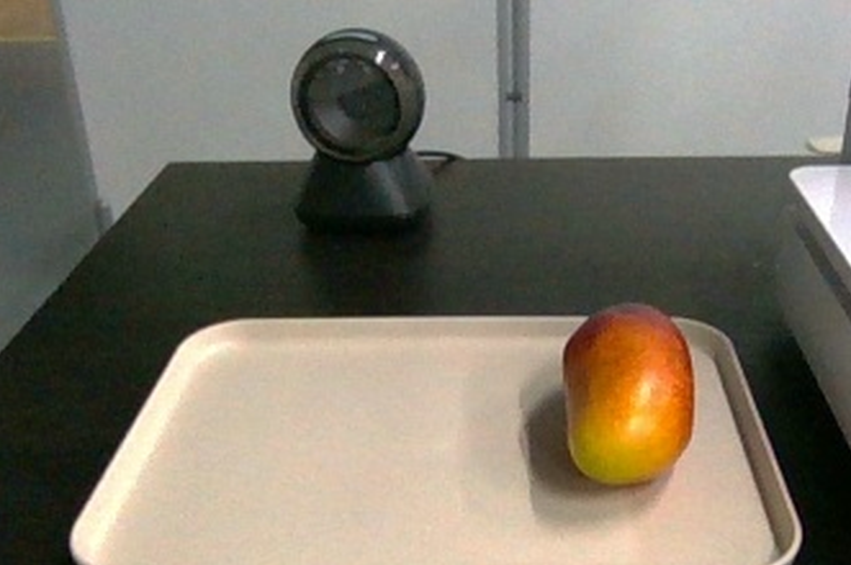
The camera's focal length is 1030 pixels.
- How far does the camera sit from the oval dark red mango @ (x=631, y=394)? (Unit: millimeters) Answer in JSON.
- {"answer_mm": 446}
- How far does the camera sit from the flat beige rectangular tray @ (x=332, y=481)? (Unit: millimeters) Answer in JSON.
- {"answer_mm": 475}
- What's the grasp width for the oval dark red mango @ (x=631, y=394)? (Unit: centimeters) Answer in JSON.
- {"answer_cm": 5.7}
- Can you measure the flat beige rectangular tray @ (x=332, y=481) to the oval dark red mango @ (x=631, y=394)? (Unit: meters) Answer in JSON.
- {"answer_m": 0.143}
